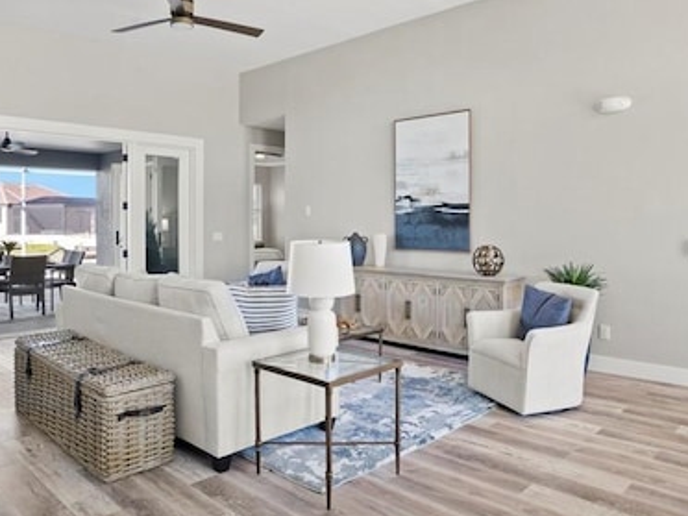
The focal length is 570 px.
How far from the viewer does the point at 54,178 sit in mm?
11777

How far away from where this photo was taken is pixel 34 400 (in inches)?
136

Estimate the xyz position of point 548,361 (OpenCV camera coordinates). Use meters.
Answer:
(1.30, 0.65, 3.74)

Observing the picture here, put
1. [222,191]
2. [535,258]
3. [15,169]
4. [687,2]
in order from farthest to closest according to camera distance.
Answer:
1. [15,169]
2. [222,191]
3. [535,258]
4. [687,2]

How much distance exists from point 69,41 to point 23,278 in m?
2.99

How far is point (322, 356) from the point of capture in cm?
292

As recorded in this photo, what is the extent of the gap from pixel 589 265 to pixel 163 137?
522 centimetres

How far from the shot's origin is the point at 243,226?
8.16 m

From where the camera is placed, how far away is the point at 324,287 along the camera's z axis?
9.21 feet

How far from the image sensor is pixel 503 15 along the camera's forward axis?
5155 mm

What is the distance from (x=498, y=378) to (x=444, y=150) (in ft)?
8.47

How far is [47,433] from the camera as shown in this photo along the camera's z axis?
332cm

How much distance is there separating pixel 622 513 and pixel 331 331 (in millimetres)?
1497

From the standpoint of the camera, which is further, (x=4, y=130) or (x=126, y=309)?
(x=4, y=130)

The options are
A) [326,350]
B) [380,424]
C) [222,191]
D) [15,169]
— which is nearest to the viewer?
[326,350]

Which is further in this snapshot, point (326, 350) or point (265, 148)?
point (265, 148)

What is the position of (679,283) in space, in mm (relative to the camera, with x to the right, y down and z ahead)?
(2543, 181, 4413)

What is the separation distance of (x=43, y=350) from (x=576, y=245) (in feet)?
13.6

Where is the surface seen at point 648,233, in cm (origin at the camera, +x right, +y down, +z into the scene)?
(238, -20, 453)

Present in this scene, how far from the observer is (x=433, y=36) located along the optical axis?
18.7 ft

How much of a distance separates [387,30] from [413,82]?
71 centimetres

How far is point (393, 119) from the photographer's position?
6.12 metres

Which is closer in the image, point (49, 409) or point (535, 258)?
point (49, 409)
